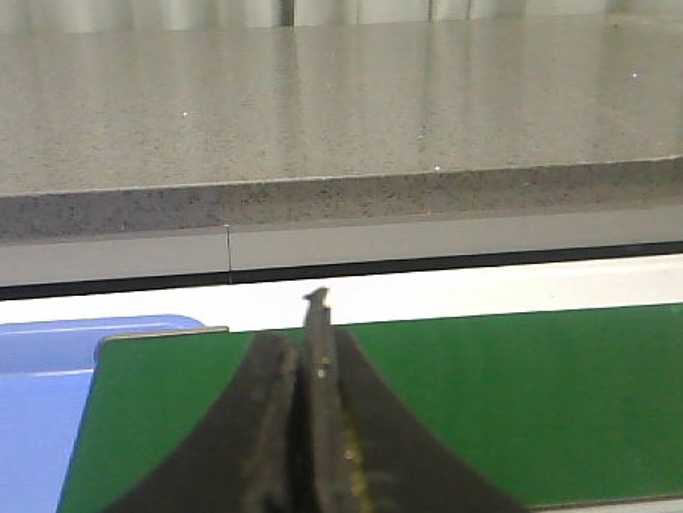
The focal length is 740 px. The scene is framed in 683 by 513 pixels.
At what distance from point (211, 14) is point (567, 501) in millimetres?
949

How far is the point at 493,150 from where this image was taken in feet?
2.080

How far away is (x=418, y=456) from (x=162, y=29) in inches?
43.62

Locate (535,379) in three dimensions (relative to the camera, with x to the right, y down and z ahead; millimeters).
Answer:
(104, 65, 410)

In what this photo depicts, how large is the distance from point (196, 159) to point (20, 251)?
6.39 inches

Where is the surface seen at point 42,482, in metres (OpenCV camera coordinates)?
(-0.174, 0.131, 0.435)

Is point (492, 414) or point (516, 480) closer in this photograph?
point (516, 480)

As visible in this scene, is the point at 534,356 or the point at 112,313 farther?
the point at 112,313

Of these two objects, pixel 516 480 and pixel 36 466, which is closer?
pixel 516 480

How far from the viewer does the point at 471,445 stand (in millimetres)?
368

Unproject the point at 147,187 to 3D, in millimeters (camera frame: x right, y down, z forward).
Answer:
(-154, -54, 577)

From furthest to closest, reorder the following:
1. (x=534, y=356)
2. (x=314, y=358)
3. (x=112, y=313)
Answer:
(x=112, y=313) > (x=534, y=356) > (x=314, y=358)

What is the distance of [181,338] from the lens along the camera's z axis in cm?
44.2

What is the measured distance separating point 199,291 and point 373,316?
0.149 metres

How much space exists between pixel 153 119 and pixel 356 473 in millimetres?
692

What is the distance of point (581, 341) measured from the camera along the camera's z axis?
0.439 m

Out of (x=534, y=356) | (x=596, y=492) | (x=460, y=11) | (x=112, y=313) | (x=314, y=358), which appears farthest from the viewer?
(x=460, y=11)

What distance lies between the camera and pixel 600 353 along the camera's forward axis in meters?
0.429

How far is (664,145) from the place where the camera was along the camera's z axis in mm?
634

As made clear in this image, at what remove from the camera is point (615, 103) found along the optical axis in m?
0.732

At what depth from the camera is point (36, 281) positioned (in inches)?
23.95

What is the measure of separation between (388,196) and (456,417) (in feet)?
0.849

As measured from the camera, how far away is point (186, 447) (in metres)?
0.083
